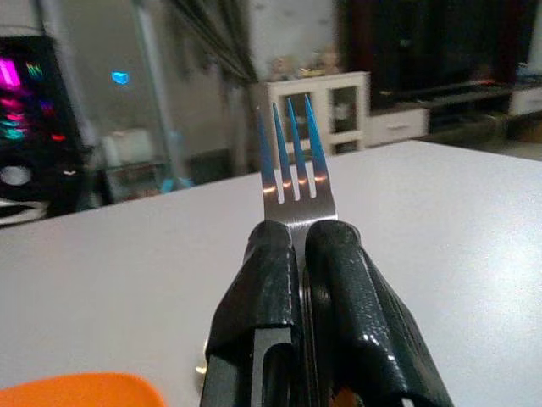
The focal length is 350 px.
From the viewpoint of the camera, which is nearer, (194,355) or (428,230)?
(194,355)

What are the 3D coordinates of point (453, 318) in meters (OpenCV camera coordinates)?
(0.157, 0.100, 0.305)

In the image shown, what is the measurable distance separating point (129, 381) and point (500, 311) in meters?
0.313

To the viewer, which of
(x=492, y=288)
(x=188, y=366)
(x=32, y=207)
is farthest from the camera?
(x=32, y=207)

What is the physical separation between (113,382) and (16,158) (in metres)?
0.882

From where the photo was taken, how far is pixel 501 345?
27.2 cm

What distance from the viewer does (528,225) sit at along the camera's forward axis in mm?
448

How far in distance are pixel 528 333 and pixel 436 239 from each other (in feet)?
0.561

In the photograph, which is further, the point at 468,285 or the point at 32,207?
the point at 32,207

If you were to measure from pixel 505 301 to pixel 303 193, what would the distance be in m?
0.298

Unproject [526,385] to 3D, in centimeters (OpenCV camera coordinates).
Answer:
(17.2, 12.4, 23.9)

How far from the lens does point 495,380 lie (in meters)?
0.245

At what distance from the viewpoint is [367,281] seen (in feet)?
0.218

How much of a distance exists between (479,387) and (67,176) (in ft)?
3.682

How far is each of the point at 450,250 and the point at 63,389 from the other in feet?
1.333

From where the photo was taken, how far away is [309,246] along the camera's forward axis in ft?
0.295

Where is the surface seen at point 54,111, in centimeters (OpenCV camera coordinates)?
(-68.6, -29.0, 105.6)

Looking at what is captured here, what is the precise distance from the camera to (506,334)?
282mm

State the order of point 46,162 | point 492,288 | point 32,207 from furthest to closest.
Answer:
point 46,162 > point 32,207 > point 492,288

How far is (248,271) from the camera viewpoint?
75mm

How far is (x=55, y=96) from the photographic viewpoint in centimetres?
104.4

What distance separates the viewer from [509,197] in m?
0.543

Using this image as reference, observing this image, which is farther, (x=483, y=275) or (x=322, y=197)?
(x=483, y=275)
